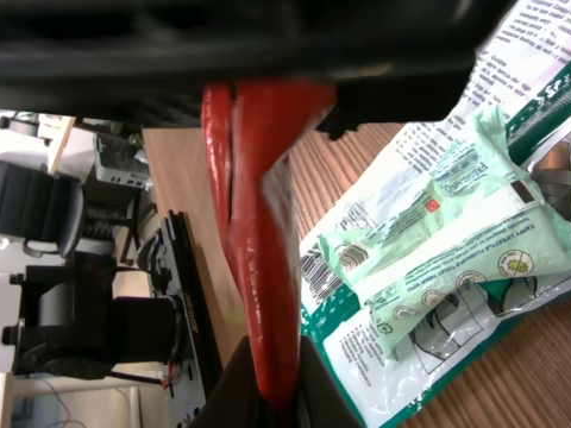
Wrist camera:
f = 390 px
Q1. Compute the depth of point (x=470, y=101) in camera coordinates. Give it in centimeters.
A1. approx. 21.1 cm

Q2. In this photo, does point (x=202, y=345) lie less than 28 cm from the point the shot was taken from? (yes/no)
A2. no

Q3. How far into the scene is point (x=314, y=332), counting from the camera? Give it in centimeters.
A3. approx. 26.6 cm

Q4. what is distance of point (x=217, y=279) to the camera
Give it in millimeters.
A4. approx. 401 mm

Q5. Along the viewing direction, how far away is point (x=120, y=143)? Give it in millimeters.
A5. approx. 2300 mm

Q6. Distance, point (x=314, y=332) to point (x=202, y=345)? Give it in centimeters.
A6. approx. 15.1 cm

